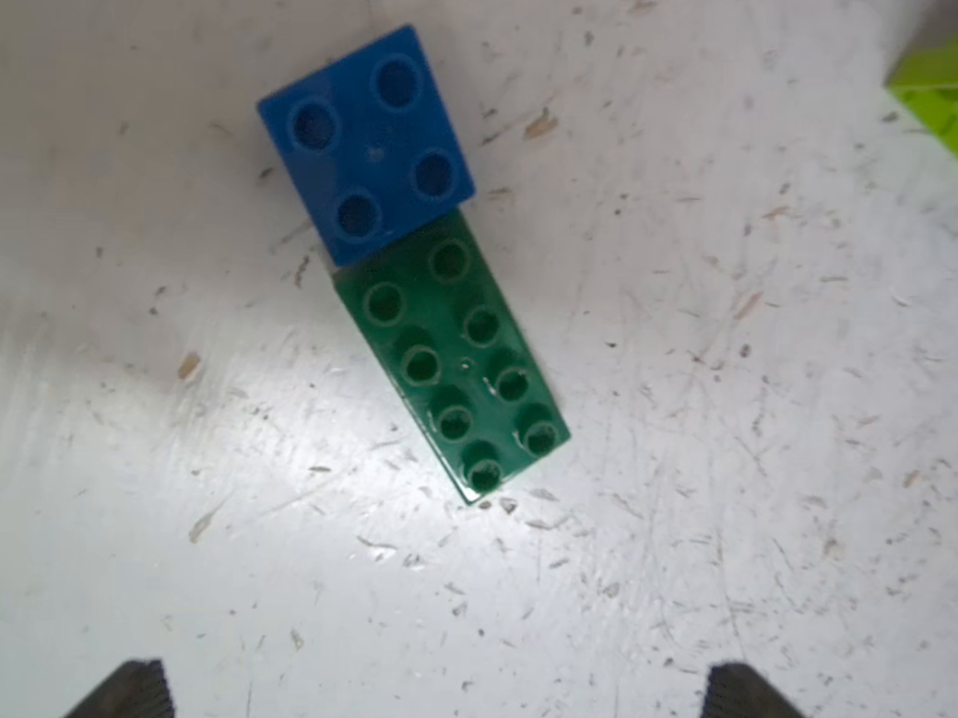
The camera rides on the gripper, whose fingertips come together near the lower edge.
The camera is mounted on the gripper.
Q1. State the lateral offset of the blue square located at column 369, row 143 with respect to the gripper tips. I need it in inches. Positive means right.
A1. -0.5

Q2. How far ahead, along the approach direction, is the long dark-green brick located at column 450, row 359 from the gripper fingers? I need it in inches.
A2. 2.5

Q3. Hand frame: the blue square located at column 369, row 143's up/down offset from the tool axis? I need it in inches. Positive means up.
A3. 2.7

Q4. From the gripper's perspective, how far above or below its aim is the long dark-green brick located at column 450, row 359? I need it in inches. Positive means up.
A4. 0.9

